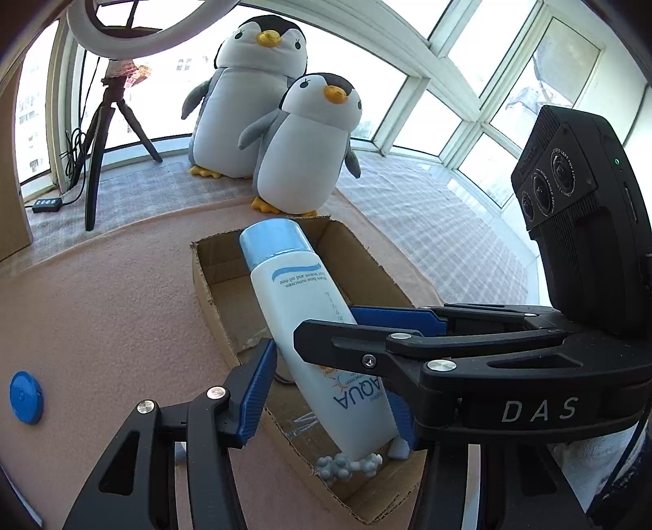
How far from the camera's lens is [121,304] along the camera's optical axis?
7.20 inches

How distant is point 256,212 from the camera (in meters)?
0.340

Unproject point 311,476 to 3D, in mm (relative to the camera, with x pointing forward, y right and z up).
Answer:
(119, -10, -123)

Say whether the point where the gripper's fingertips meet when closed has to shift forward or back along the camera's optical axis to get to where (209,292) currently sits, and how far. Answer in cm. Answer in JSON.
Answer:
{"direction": "forward", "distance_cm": 3.3}

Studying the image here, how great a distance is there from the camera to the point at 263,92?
0.279 metres

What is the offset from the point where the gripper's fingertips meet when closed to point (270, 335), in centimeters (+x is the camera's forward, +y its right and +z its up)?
(9.9, -5.4, -1.9)

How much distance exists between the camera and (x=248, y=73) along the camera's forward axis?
10.07 inches

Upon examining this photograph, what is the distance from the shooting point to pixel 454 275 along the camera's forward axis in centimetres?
45.4

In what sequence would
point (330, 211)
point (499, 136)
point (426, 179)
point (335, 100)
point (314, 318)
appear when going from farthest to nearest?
point (499, 136) > point (426, 179) > point (330, 211) > point (335, 100) > point (314, 318)

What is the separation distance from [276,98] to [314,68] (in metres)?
0.259

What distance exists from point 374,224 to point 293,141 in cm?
22.8

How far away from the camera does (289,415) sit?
188 mm

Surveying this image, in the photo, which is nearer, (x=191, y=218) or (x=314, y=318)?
(x=314, y=318)

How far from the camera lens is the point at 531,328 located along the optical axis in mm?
85

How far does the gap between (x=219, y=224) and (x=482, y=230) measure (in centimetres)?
83.3

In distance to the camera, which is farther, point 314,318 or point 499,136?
point 499,136

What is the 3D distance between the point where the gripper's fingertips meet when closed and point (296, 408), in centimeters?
10.4

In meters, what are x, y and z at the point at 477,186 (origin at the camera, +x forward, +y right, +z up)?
(1.237, 0.898, 0.550)

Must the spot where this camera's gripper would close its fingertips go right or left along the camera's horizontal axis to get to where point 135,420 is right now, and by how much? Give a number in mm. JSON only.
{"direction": "left", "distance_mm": 61}

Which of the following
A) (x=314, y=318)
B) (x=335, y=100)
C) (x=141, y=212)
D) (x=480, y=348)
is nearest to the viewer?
(x=480, y=348)

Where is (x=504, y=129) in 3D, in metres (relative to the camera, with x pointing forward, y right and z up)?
(0.984, 1.020, 0.861)

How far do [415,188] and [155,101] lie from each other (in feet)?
2.334

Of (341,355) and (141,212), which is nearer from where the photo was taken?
(341,355)

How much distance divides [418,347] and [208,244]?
0.192 m

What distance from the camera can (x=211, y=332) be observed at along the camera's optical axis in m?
0.211

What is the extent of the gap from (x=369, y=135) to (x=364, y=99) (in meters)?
0.164

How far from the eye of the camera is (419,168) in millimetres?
900
